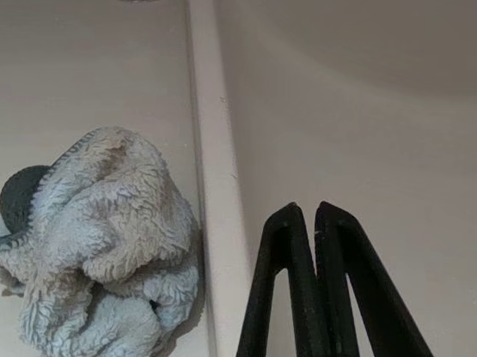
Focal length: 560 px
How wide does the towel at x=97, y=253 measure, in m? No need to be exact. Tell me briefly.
Width-wise, the towel at x=97, y=253 comes in at 0.08 m.

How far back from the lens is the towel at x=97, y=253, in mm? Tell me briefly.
The z-distance from the camera to the towel at x=97, y=253 is 212 mm.

